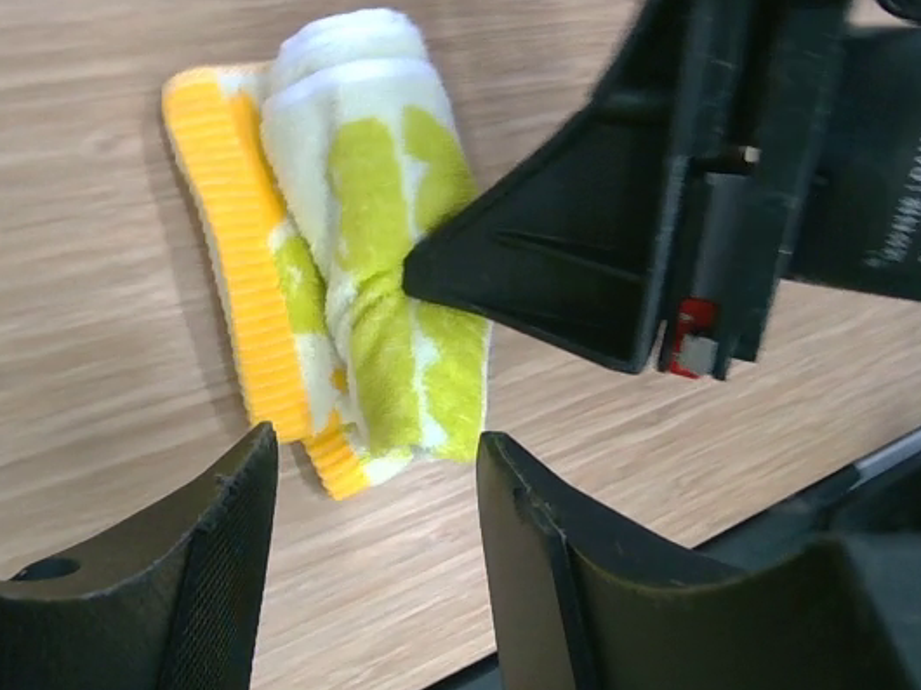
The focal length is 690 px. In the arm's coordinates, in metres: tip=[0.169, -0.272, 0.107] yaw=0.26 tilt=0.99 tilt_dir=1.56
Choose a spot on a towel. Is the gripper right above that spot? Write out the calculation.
Towel: at (360, 143)
Spot straight below the gripper: (296, 435)
Error right in the image ≈ 0.007 m
Error up in the image ≈ 0.082 m
Image right, in the arm's axes = (cos(yaw), sin(yaw)) = (cos(0.26), sin(0.26)) = (0.966, 0.257)
Image up, in the arm's axes = (-sin(yaw), cos(yaw)) = (-0.257, 0.966)
Move = error right · image right + error up · image up = 0.007 · (0.966, 0.257) + 0.082 · (-0.257, 0.966) = (-0.014, 0.081) m
Target = tip + move = (0.169, -0.272) + (-0.014, 0.081) = (0.155, -0.191) m
Length of the move = √((-0.014)² + 0.081²) = 0.082 m
Lined up (within 0.02 m)? 0.082 ≥ 0.02, so no
